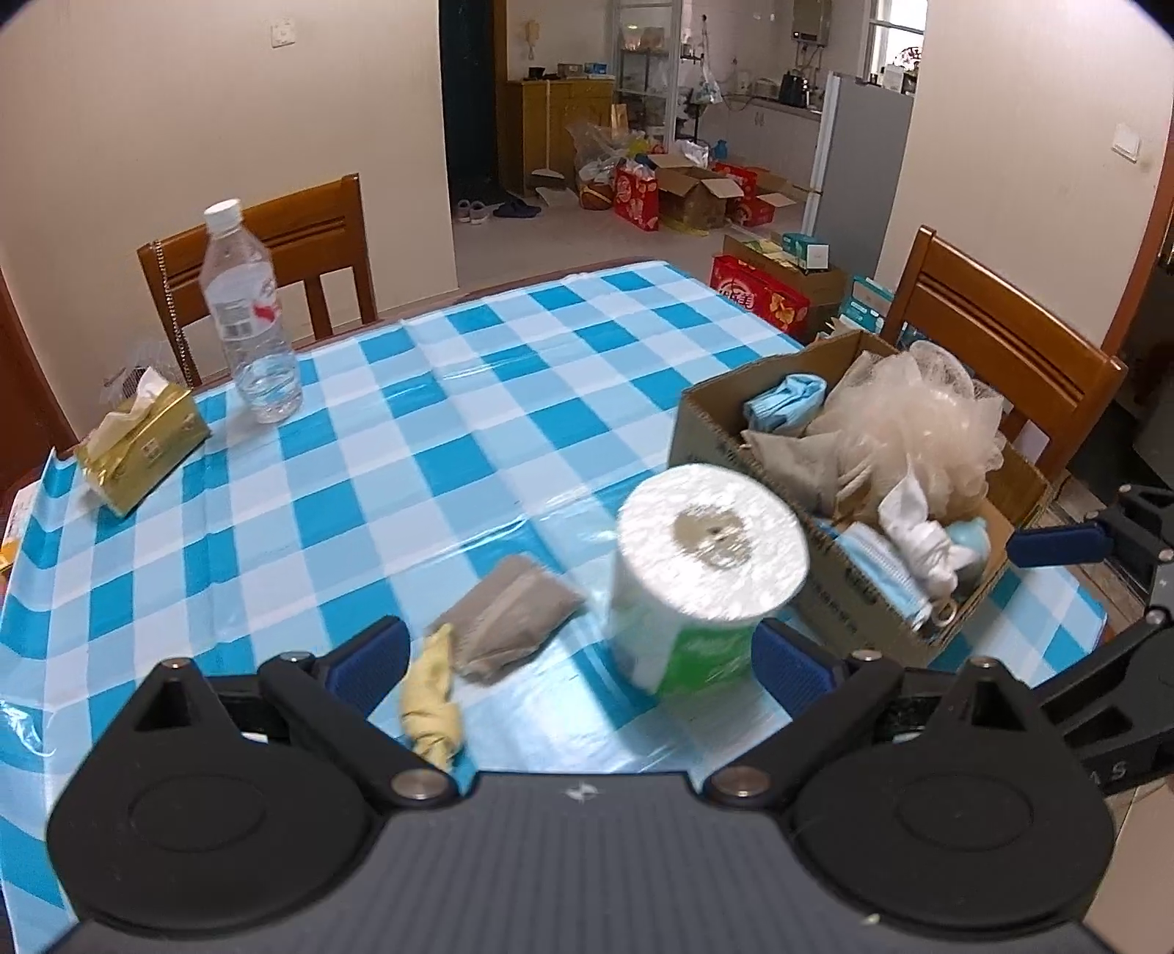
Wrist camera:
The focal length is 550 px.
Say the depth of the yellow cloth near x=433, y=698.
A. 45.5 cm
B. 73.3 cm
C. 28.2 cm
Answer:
C. 28.2 cm
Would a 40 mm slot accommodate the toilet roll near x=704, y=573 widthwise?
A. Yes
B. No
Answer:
B. No
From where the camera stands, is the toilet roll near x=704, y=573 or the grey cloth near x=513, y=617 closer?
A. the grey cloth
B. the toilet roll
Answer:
B. the toilet roll
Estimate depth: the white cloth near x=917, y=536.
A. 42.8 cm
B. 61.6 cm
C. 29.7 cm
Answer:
C. 29.7 cm
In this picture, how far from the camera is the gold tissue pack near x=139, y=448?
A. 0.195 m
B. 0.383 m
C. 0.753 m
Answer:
B. 0.383 m
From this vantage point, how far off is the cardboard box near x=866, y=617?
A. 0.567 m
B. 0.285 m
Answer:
B. 0.285 m
